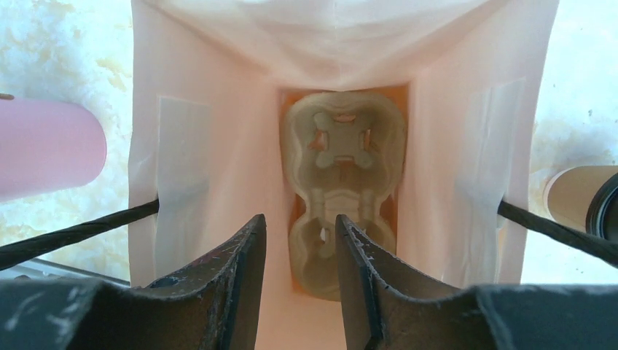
does the point at [572, 44] exceed 5.3 inches in distance from the camera
Write 1 for yes and 0 for no.
1
What depth does the camera see the point at [498, 300] at?
It's roughly 1.3 inches from the lens.
I want to know how far the point at [39, 20] is from the camera.
It's 14.7 inches away.
the depth at the point at [2, 197]?
Close to 11.4 inches.
What's the straight distance from the point at [72, 303] over to the point at [2, 197]?
About 14.5 inches apart.
